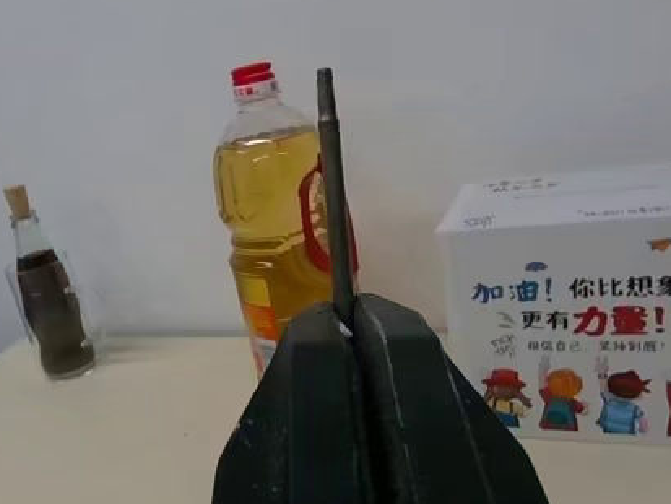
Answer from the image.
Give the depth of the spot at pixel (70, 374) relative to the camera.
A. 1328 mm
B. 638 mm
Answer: B
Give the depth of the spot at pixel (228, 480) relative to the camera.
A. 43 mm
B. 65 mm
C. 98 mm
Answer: B
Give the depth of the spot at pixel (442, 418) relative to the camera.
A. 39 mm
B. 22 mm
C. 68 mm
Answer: C
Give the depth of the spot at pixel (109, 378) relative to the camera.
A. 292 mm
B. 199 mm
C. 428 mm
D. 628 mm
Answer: D
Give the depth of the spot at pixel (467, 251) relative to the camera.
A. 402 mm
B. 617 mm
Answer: A
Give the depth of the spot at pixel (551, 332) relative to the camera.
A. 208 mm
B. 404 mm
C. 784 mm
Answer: B
